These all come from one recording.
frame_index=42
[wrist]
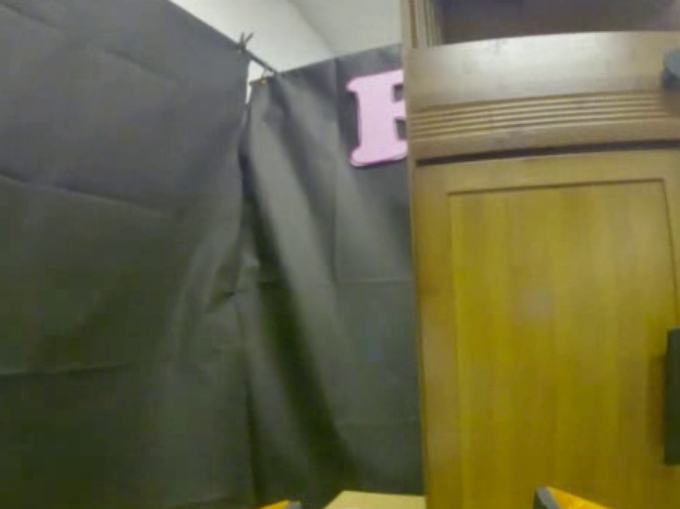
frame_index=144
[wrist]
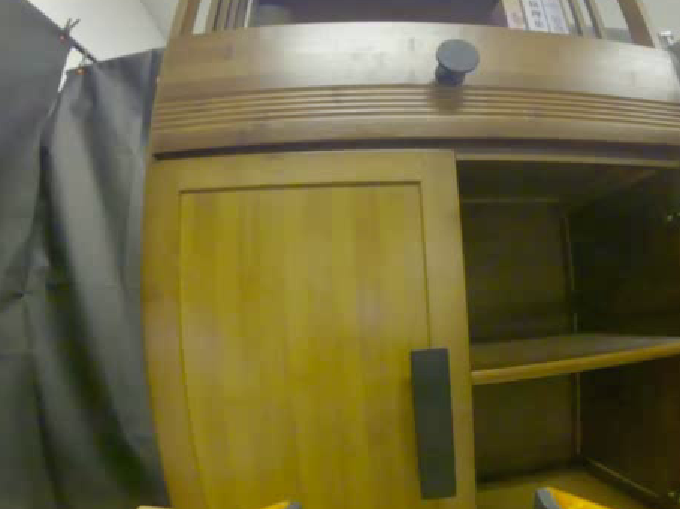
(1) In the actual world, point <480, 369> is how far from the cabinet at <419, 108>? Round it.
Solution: Around 0.3m, point to point.
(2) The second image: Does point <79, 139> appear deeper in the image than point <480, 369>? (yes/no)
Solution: yes
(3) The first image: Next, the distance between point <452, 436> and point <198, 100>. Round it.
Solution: Straight line: 1.2m.
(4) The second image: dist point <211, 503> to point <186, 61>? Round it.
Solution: Roughly 0.5m.
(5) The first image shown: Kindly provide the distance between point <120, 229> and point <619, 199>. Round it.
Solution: Around 1.0m.
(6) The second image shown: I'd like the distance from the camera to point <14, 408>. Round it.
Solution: Close to 0.9m.
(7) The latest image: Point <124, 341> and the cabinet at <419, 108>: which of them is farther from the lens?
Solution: Point <124, 341> is deeper.
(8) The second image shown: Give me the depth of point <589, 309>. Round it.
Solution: 0.7m.
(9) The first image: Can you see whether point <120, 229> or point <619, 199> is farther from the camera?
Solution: Point <120, 229>.
